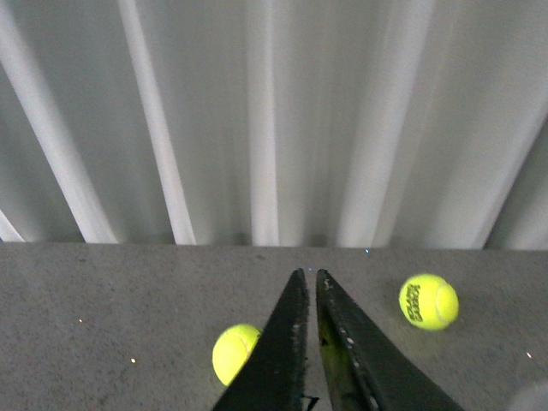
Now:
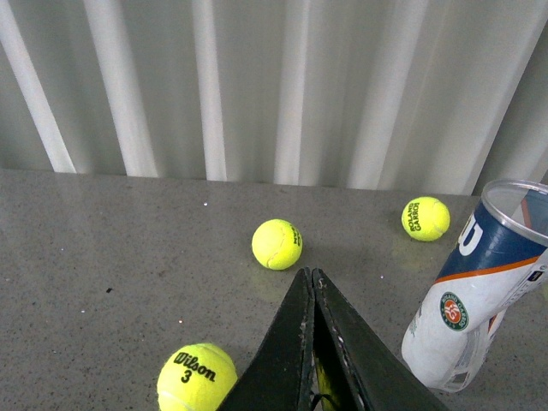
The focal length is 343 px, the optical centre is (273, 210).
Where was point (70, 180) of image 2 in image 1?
[15, 253]
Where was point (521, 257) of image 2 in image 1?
out of view
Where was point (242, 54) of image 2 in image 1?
[199, 110]
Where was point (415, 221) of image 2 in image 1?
[415, 310]
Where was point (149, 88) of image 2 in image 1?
[94, 151]
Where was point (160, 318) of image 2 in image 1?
out of view
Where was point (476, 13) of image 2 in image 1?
[485, 51]
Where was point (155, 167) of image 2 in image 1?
[113, 233]
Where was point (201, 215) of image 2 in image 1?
[162, 299]
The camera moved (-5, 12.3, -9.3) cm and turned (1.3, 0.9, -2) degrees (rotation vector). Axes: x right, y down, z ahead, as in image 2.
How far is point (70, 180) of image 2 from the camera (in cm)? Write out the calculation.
Match in image 1: (15, 253)
Lens distortion: small
Without the rotation = (15, 253) rotated by (-1.3, -0.9, 2) degrees = (4, 252)
Shift in y = 252 - 180 = 72 px
Pixels from centre = 252 - 210 = 42 px
Depth = (focal length · move down - pixels from centre · move ahead) / shift = (343 · 12.3 - 42 · (-9.3)) / 72 = (4218.9 - (-390.6)) / 72 = 4609.5 / 72 = 64.0 cm
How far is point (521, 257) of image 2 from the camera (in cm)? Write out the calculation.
Match in image 1: out of view, so can't triangulate
Depth ≈ 22.4 cm
